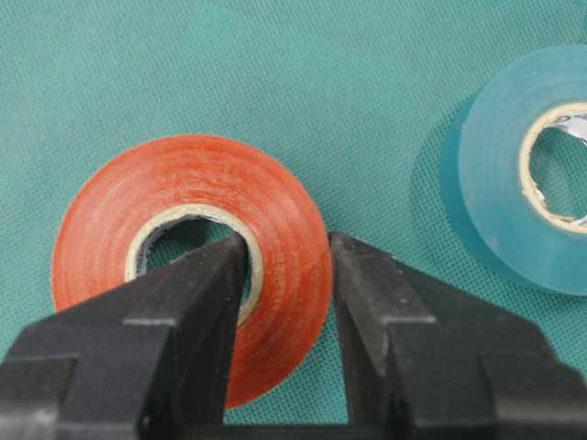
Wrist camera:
How far from the camera would you say the spot at [298, 344] is, in cm? 16.2
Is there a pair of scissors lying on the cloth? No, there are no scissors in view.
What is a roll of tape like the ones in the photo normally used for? Sticking or sealing things
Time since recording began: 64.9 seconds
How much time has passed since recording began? 64.9 seconds have passed since recording began.
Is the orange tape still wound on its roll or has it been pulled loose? Still wound on its roll
depth of the orange tape roll at [293, 205]
Measure in cm. 16.0
